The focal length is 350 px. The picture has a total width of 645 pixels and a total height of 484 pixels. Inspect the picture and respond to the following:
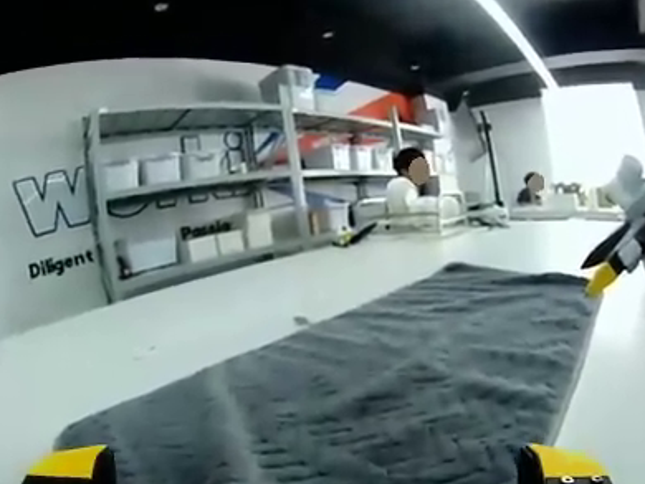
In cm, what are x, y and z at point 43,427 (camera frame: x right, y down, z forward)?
(-29.1, 17.6, 23.7)

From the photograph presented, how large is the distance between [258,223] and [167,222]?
2.483 feet

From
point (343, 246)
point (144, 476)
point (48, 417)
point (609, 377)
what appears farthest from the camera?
point (343, 246)

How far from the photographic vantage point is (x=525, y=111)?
5.307 metres

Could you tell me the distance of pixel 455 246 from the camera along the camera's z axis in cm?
105.1

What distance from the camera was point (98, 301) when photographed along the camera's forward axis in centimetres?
221.6

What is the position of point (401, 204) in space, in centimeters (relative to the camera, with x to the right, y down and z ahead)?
(32.8, -16.5, 145.0)

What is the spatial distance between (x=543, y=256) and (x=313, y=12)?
3152 mm

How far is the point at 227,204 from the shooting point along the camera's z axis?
10.076 ft

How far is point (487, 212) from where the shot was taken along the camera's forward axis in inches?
64.06

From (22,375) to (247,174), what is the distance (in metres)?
2.278

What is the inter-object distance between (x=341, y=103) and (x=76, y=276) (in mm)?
3604

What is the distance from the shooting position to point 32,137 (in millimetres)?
1872

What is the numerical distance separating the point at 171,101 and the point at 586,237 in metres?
3.105

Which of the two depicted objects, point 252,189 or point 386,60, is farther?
point 386,60

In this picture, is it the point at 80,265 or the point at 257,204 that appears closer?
the point at 80,265

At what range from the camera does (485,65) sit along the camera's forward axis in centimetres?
450.9

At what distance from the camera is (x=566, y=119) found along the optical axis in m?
4.754

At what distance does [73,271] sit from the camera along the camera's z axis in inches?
82.79

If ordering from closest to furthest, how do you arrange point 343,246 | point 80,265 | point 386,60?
1. point 343,246
2. point 80,265
3. point 386,60

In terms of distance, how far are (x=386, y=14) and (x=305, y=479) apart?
156.06 inches

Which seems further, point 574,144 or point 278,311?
point 574,144

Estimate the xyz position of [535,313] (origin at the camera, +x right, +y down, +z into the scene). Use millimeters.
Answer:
(268, 79, 376)
